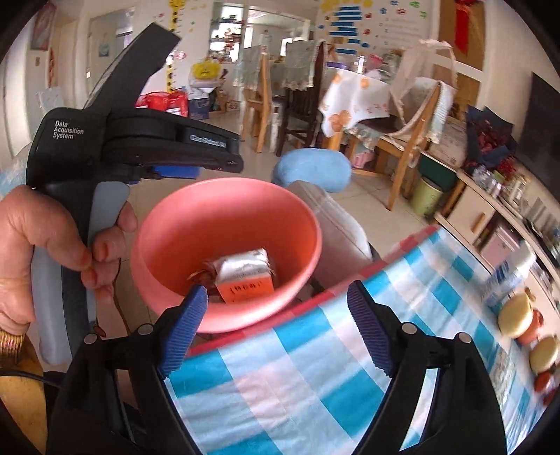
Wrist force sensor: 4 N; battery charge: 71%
**How far is the spot at (306, 270) from me, looking through this camera in inches? Leave out the unit.**
7.5

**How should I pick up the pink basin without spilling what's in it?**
Hold it firmly by the rim and keep it level so the items inside don't tip out.

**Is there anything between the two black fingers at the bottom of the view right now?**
No, the two black fingers are open with nothing held between them.

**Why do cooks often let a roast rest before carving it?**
Resting lets the juices settle back through the meat, so less runs out when it is sliced.

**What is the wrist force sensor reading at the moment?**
The wrist force sensor reads 4 N.

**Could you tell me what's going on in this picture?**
Open black gripper fingers reach over a table with a blue and white checked cloth, beside a pink basin with a few items in it, while a hand holds a black device on the left and a cluttered room with chairs fills the background.

**When you look at this photo, can you tell me which of the two, the pink bucket at (308, 224) or the spot at (189, 77), is positioned farther away from the camera that took it?**
spot at (189, 77)

